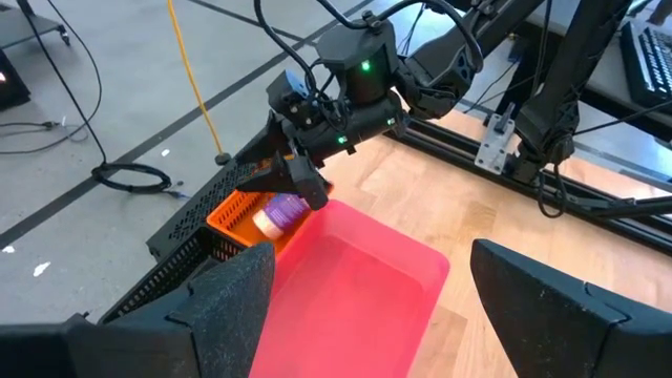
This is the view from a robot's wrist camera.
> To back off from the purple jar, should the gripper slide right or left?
right
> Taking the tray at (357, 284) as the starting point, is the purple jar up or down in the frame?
up
